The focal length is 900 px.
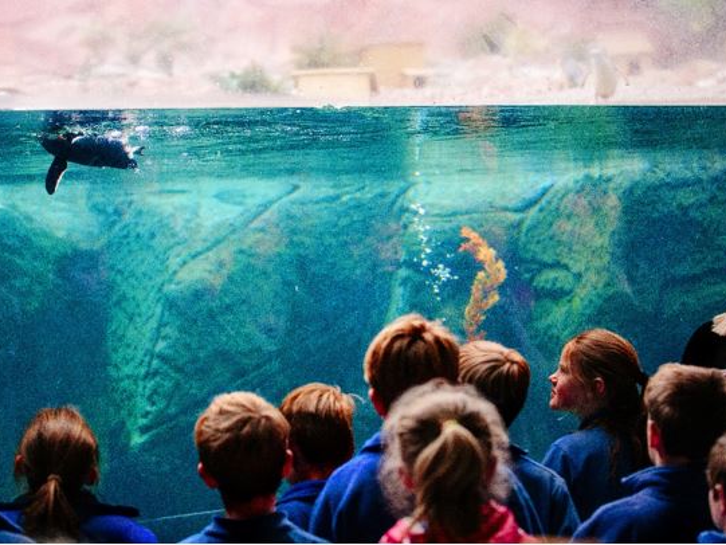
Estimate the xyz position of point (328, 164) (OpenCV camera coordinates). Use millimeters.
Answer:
(-422, -1308, 10872)

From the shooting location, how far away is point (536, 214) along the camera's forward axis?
11.8m

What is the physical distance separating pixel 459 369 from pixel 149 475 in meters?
8.97

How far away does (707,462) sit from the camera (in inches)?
122

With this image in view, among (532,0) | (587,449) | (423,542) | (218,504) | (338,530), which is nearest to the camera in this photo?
(423,542)

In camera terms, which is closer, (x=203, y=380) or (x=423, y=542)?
(x=423, y=542)

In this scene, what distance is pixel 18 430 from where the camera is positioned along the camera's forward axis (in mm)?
12488

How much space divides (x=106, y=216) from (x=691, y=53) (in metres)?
7.50

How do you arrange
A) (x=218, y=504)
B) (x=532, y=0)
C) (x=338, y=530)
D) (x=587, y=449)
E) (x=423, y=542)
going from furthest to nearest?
(x=218, y=504)
(x=532, y=0)
(x=587, y=449)
(x=338, y=530)
(x=423, y=542)

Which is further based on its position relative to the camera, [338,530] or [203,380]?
[203,380]

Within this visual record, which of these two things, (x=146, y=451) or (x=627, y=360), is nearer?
(x=627, y=360)

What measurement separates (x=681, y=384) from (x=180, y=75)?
19.1 feet

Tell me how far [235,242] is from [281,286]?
825mm

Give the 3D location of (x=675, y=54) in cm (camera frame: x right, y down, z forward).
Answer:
(281, -196, 805)

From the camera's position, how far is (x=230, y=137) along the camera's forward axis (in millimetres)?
9155

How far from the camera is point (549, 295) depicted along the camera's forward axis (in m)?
11.9

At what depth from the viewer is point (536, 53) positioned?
7.89 m

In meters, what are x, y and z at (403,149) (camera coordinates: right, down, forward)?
(0.47, -1.42, 10.37)

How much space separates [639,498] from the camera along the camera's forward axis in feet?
10.2

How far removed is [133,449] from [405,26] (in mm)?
7032

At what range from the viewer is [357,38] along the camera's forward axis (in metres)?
7.57

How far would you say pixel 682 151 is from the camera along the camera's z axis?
11458mm

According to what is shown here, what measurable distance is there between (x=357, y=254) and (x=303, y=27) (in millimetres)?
4595
